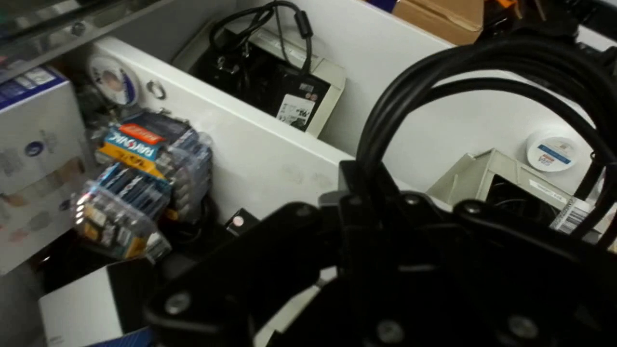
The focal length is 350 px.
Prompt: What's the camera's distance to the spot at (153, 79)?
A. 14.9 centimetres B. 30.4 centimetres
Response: B

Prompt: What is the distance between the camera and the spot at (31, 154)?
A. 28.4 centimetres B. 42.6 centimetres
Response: A

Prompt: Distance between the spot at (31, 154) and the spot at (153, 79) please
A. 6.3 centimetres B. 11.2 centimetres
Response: B

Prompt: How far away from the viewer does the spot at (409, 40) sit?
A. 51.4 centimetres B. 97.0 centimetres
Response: A

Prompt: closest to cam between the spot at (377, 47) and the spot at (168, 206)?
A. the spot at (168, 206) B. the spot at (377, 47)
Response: A

